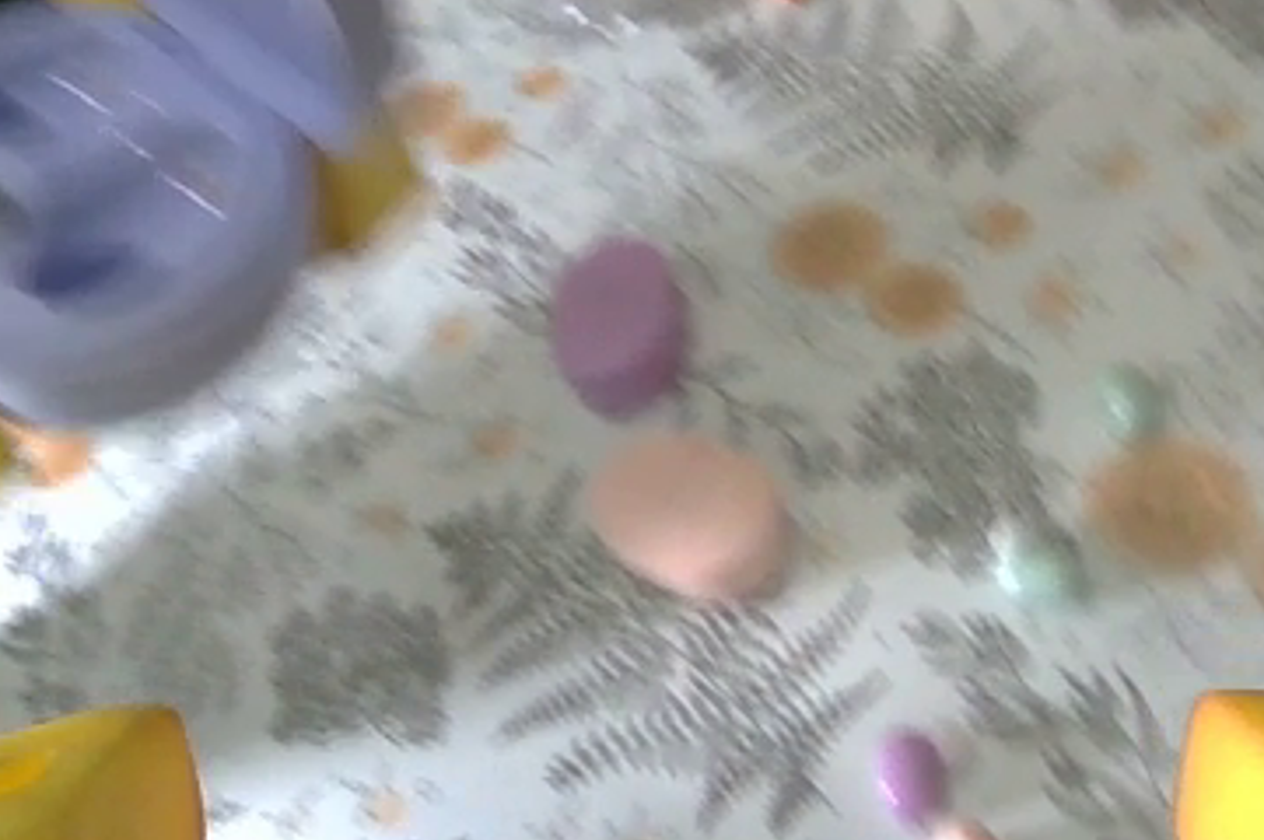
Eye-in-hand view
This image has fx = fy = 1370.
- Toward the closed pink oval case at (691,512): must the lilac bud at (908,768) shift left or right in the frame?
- left
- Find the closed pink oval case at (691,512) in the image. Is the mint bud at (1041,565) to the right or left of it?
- right
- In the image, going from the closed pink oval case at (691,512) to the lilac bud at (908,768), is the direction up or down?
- down
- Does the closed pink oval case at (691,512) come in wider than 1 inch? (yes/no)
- yes
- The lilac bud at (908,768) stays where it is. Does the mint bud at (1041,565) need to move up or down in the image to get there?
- down
